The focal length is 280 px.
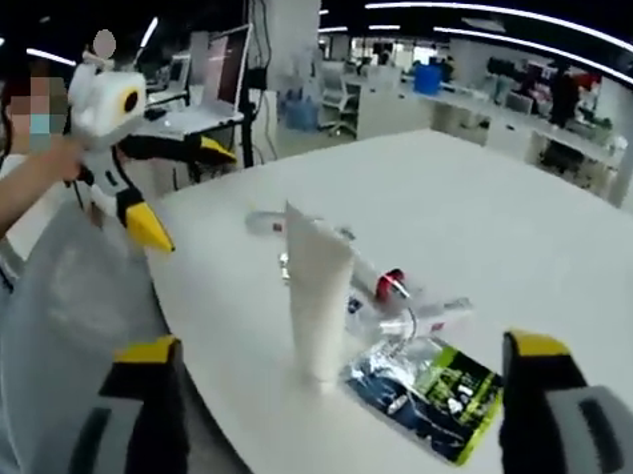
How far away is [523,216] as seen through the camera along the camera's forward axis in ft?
1.665

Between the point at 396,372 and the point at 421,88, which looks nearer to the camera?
the point at 396,372

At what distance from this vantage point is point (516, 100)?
2542 millimetres

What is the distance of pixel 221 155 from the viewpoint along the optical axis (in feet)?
1.003

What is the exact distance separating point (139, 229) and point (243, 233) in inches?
10.96

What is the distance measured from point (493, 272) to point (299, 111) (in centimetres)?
350.1

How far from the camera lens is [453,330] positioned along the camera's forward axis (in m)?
0.295

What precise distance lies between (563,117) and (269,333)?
4.176m

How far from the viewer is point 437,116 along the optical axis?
262.1cm

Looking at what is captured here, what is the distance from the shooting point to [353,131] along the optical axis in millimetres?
3358

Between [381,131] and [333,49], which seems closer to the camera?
[381,131]

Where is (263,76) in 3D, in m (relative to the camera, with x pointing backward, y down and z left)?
(-3.826, -2.492, 0.894)

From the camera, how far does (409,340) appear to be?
288mm

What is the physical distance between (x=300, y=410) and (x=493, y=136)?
7.881 feet

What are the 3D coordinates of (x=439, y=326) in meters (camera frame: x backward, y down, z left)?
(-0.283, 0.104, -0.135)

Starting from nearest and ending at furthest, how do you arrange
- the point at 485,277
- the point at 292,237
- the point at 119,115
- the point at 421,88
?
the point at 292,237 < the point at 119,115 < the point at 485,277 < the point at 421,88

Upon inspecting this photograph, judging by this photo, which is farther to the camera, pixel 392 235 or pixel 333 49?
pixel 333 49

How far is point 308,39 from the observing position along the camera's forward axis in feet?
12.494

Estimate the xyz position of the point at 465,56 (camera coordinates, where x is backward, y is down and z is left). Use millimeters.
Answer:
(-4033, -3504, -2850)

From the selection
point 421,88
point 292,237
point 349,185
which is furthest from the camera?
point 421,88

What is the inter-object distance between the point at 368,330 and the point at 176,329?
9.11 inches

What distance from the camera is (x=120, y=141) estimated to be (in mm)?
227

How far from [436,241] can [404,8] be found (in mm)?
5786
